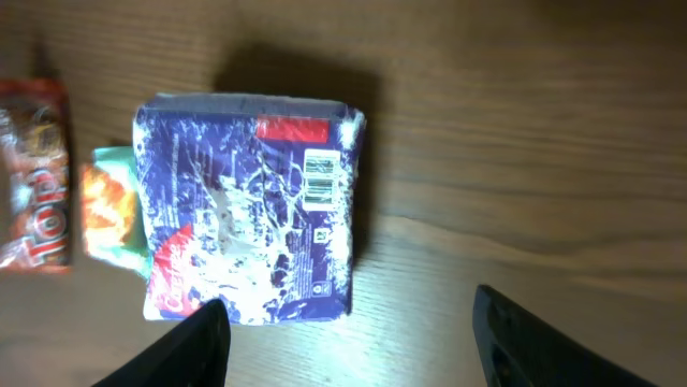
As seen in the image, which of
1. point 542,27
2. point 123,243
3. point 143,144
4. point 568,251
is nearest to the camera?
point 143,144

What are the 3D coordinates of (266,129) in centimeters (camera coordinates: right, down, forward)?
(-3.8, -3.2, 18.0)

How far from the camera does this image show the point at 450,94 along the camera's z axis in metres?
0.214

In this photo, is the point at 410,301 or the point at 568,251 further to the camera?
the point at 410,301

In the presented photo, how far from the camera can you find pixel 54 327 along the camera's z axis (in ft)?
1.130

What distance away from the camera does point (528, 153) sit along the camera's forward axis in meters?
0.212

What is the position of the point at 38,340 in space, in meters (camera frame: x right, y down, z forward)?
(-0.310, 0.152, 0.354)

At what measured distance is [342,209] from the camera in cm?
18.9

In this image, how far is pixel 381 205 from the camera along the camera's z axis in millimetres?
242

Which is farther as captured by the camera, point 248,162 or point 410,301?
point 410,301

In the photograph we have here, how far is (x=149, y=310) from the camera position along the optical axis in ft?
0.640

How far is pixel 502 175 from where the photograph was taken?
0.219 m

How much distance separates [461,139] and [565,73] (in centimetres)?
6.7

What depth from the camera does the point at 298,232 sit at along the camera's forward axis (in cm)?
19.1

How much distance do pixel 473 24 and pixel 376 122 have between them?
3.15 inches

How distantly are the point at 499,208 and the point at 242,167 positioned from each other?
0.161 meters

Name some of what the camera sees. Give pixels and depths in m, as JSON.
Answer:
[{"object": "pack", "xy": [249, 210], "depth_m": 0.187}]

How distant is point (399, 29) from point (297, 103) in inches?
3.15
